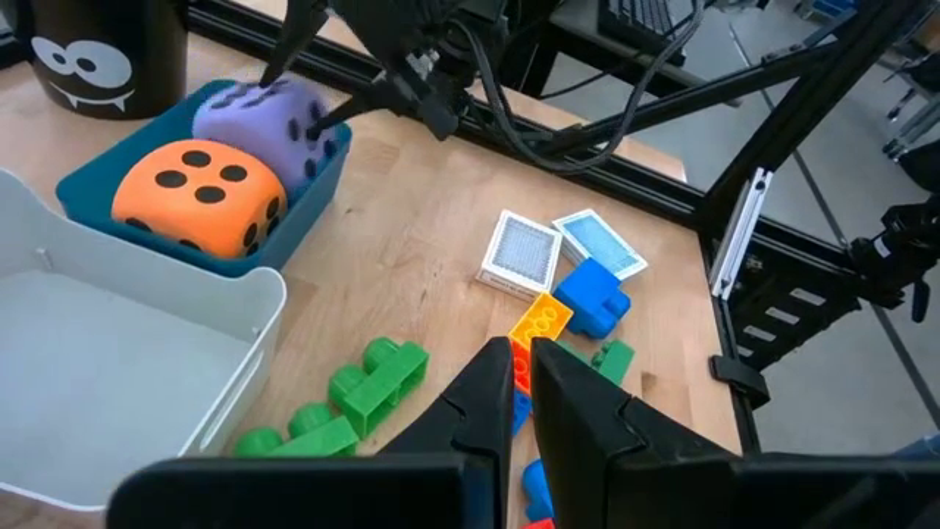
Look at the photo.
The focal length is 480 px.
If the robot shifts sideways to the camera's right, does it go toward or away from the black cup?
away from
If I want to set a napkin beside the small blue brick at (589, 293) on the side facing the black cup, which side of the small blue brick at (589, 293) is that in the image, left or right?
left
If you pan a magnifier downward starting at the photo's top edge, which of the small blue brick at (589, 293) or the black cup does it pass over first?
the black cup
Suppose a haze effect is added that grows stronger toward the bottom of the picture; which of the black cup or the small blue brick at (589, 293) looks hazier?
the small blue brick
